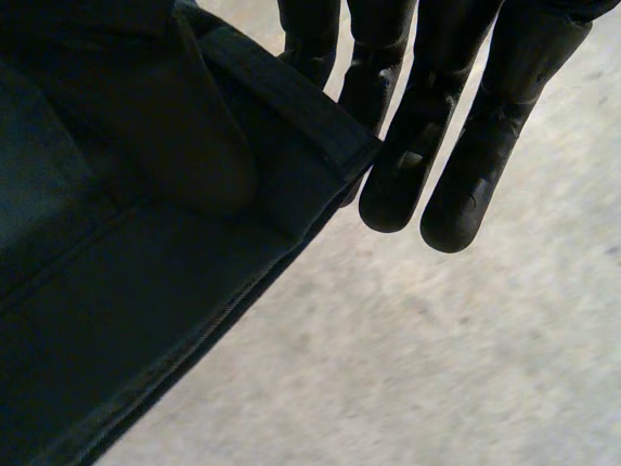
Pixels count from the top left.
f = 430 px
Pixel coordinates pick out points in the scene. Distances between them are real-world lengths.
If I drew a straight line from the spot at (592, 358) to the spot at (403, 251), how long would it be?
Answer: Roughly 0.325 m
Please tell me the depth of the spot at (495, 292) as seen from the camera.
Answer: Roughly 0.672 m
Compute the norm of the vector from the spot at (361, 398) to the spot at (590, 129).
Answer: Roughly 0.586 m
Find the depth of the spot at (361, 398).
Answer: Roughly 0.656 m
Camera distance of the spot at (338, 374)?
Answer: Roughly 0.668 m
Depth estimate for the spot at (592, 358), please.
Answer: Roughly 0.634 m
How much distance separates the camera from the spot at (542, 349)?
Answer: Roughly 0.645 m
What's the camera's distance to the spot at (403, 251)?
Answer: Roughly 0.701 m
